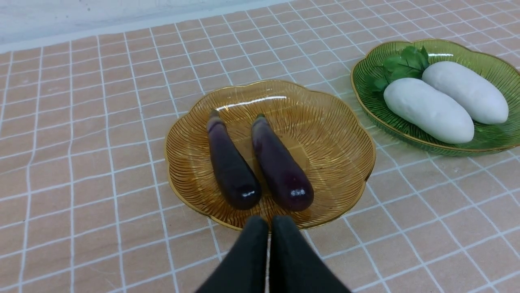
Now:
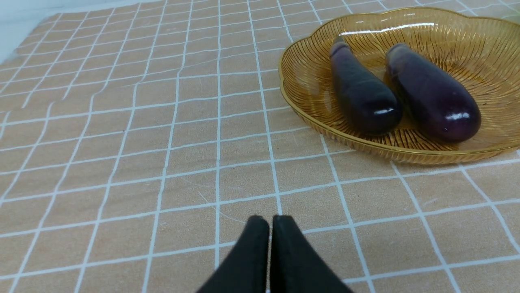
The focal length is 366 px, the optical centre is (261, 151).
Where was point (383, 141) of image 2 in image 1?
[251, 210]
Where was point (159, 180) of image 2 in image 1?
[68, 272]
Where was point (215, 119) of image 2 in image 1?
[112, 199]
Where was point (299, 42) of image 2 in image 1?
[180, 120]
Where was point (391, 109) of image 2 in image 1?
[252, 191]
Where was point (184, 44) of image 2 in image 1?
[70, 109]
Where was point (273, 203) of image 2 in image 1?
[170, 281]
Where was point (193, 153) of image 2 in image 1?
[96, 239]
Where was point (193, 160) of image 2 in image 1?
[97, 247]
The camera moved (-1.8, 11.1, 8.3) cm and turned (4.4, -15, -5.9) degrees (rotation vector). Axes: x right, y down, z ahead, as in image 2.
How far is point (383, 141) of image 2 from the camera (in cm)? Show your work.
In image 1: (251, 210)
Lens distortion: small
Corrected for the turn = (251, 210) rotated by (-4.4, 15, 5.9) degrees = (341, 245)
Parallax in y = 245 - 141 = 104 px
Pixels from centre = 245 - 151 = 94 px
Depth = (focal length * move down - pixels from centre * move ahead) / parallax = (366 * 11.1 - 94 * 8.3) / 104 = (4062.6 - 780.2) / 104 = 3282.4 / 104 = 31.6 cm
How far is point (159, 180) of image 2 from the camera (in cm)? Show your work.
In image 1: (68, 272)
Lens distortion: small
Corrected for the turn = (68, 272) rotated by (-4.4, 15, 5.9) degrees = (163, 276)
Parallax in y = 276 - 180 = 96 px
Pixels from centre = 276 - 151 = 125 px
Depth = (focal length * move down - pixels from centre * move ahead) / parallax = (366 * 11.1 - 125 * 8.3) / 96 = (4062.6 - 1037.5) / 96 = 3025.1 / 96 = 31.5 cm
